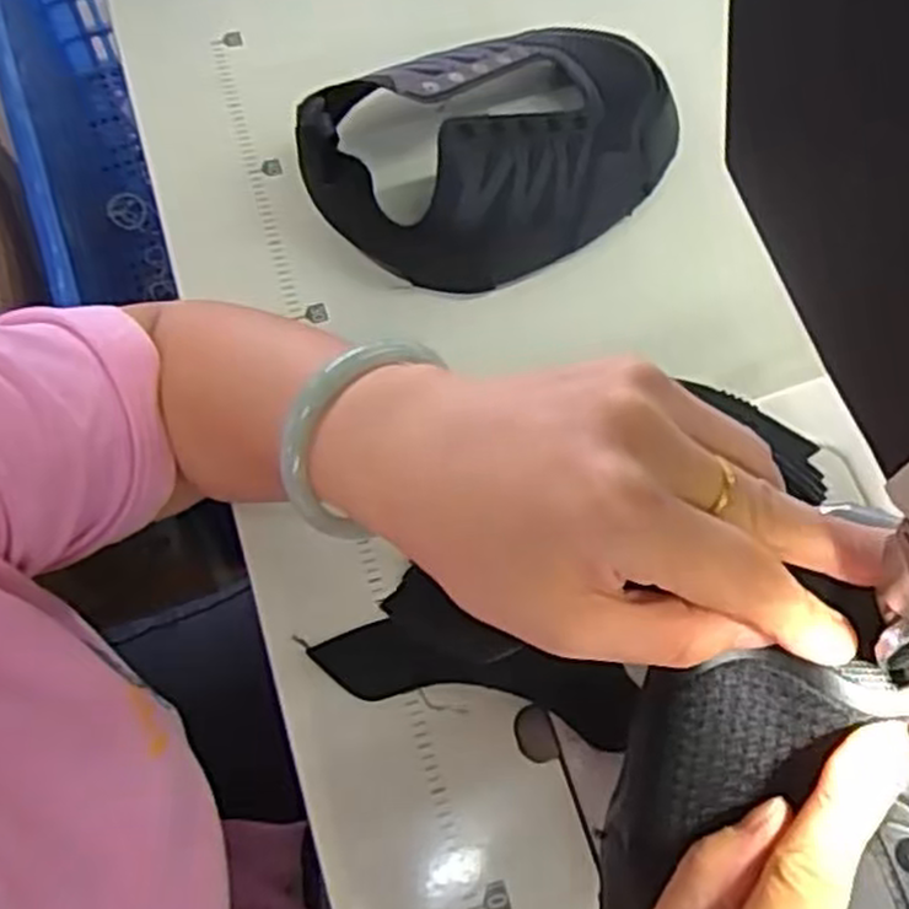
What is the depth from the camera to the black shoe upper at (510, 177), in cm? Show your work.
Opposite edges: (319, 211), (673, 96)
Real size across the line of sight ≈ 19.8 cm
Size in pixels = √((673 − 319)² + (211 − 96)²) = 372 px
Focal length ≈ 920 px
Depth = focal length × real size ÷ size in pixels = 920 × 19.8 ÷ 372 = 49.0 cm
